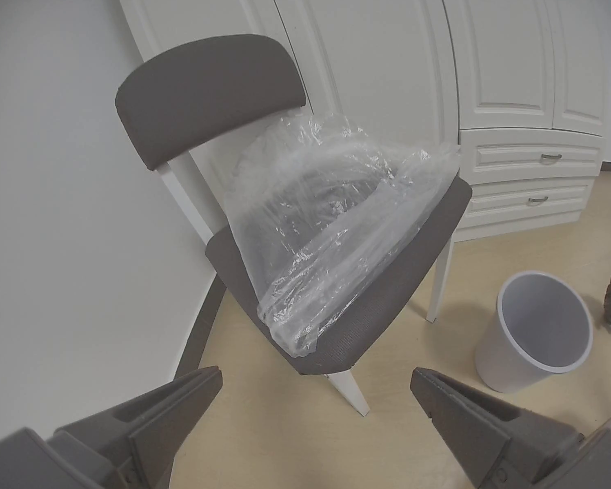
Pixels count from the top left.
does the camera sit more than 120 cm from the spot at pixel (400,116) no
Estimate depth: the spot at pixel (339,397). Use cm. I'd say 47.0 cm.
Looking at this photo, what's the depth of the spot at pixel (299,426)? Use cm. Looks like 43.6 cm.
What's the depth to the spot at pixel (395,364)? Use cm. Roughly 49.0 cm from the viewpoint.
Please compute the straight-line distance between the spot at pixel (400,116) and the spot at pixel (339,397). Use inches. I get 30.4 in.
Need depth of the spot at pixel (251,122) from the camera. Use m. 0.426 m.
